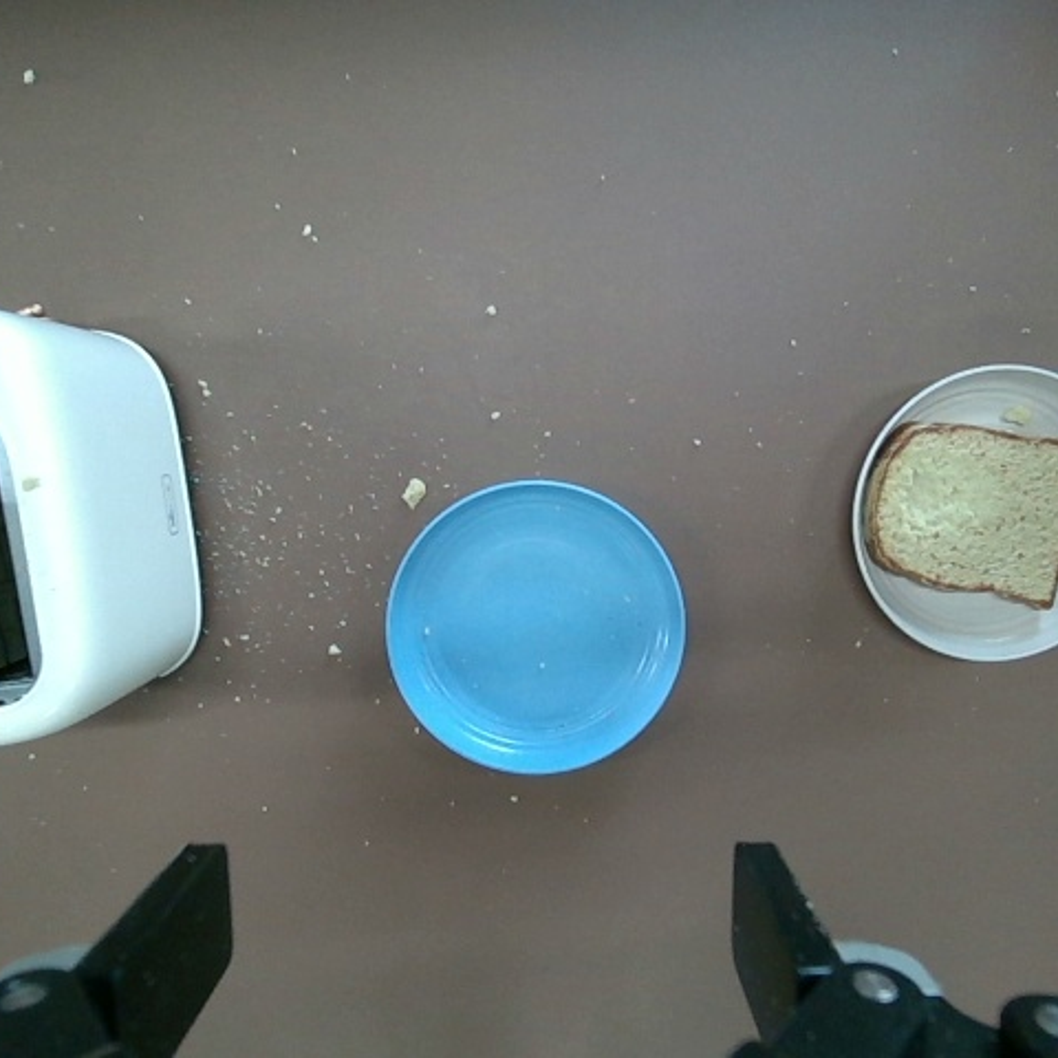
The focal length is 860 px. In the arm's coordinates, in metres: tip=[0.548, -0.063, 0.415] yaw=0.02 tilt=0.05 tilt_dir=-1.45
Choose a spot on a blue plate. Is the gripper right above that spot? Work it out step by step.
Blue plate: pixel (538, 633)
Where the gripper would land: (520, 549)
Error right in the image ~ 0.011 m
Error up in the image ~ -0.058 m
Image right, in the arm's axes = (cos(yaw), sin(yaw)) = (cos(0.02), sin(0.02)) = (1.000, 0.020)
Image up, in the arm's axes = (-sin(yaw), cos(yaw)) = (-0.020, 1.000)
Move = error right * image right + error up * image up = 0.011 * (1.000, 0.020) + (-0.058) * (-0.020, 1.000) = (0.012, -0.058) m
New position = tip + move = (0.548, -0.063) + (0.012, -0.058) = (0.560, -0.121) m
Distance to move = sqrt(0.012**2 + (-0.058)**2) = 0.059 m
Lined up (within 0.02 m)? 0.059 >= 0.02, so no
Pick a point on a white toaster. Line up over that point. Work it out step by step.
White toaster: pixel (34, 428)
Where the gripper would land: (520, 549)
Error right in the image ~ -0.231 m
Error up in the image ~ 0.088 m
Image right, in the arm's axes = (cos(yaw), sin(yaw)) = (cos(0.02), sin(0.02)) = (1.000, 0.020)
Image up, in the arm's axes = (-sin(yaw), cos(yaw)) = (-0.020, 1.000)
Move = error right * image right + error up * image up = -0.231 * (1.000, 0.020) + 0.088 * (-0.020, 1.000) = (-0.233, 0.083) m
New position = tip + move = (0.548, -0.063) + (-0.233, 0.083) = (0.315, 0.020) m
Distance to move = sqrt((-0.233)**2 + 0.083**2) = 0.247 m
Lined up to begin with (within 0.02 m)? 0.247 >= 0.02, so no
